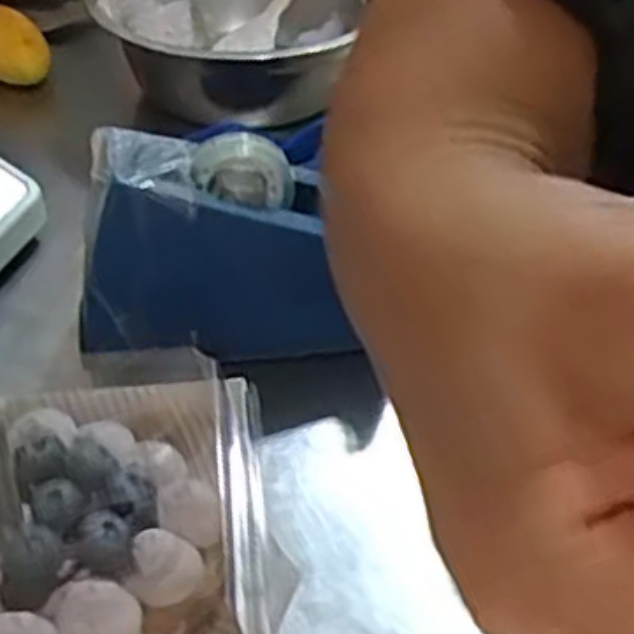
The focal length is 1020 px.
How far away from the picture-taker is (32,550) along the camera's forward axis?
29.9 centimetres

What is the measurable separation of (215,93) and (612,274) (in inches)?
17.79

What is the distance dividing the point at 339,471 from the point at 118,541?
11.5 centimetres

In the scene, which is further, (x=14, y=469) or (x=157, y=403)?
(x=157, y=403)

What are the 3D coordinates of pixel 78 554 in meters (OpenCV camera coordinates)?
(-0.072, 0.072, 0.308)

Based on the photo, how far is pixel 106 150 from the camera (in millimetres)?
399

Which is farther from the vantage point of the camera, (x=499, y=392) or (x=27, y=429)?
(x=27, y=429)

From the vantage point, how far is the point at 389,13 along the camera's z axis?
20.6 centimetres

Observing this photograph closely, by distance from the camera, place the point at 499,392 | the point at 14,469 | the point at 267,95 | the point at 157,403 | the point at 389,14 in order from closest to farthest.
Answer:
the point at 499,392
the point at 389,14
the point at 14,469
the point at 157,403
the point at 267,95

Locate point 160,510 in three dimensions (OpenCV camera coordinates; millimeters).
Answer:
(-50, 61, 324)

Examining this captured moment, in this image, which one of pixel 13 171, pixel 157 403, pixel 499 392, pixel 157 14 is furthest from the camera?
pixel 157 14

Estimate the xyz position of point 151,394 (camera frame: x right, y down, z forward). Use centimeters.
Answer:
(-6.1, 2.9, 37.6)

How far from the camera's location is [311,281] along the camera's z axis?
44.3cm

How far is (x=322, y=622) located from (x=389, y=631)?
0.022 metres

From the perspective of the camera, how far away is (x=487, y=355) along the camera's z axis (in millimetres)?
150

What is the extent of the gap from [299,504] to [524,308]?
243 millimetres

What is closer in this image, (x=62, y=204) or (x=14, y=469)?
(x=14, y=469)

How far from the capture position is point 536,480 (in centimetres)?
14.3

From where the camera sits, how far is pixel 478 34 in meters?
0.198

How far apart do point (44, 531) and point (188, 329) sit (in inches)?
5.52

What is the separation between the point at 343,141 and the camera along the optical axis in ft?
0.648

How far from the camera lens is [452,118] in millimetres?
191

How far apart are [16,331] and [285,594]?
0.184 meters
